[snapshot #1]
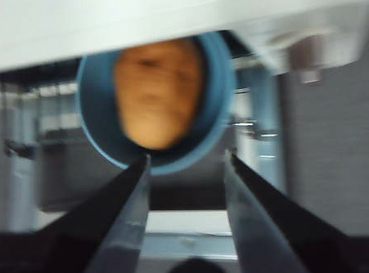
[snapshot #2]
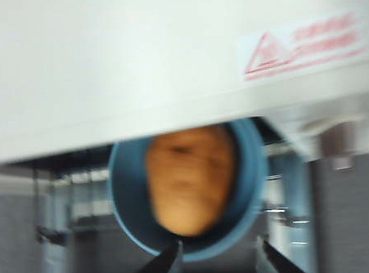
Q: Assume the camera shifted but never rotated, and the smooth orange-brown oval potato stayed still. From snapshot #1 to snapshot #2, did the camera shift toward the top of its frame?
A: Yes.
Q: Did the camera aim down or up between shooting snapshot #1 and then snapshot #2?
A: Up.
